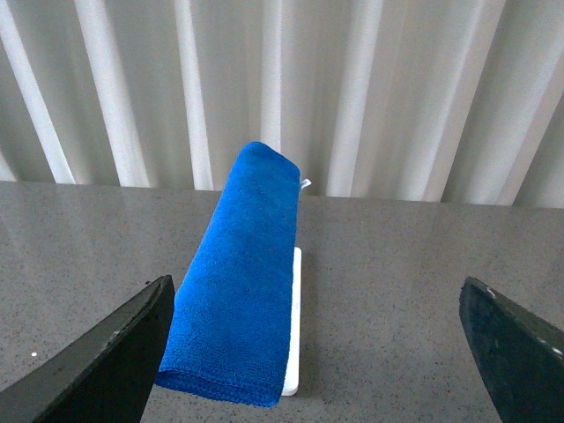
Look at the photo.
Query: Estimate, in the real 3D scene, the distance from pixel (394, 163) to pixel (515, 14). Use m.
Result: 0.304 metres.
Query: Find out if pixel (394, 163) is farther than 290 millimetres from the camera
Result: Yes.
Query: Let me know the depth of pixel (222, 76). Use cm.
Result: 61.3 centimetres.
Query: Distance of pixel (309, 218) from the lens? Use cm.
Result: 65.7 centimetres.
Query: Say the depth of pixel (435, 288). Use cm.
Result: 50.5 centimetres.
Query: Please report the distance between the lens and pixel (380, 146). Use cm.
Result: 67.9 centimetres.
